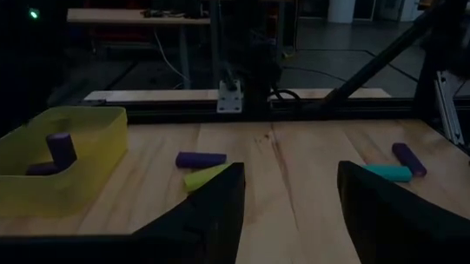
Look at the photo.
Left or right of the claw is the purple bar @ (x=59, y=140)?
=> Left
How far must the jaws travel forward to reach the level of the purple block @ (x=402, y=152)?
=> 0.336 m
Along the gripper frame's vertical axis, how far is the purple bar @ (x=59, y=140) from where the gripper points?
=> 0.090 m down
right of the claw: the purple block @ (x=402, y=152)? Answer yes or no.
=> Yes
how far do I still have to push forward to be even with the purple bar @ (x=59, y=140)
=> 0.244 m
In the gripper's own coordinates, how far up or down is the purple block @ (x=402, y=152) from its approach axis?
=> 0.150 m down
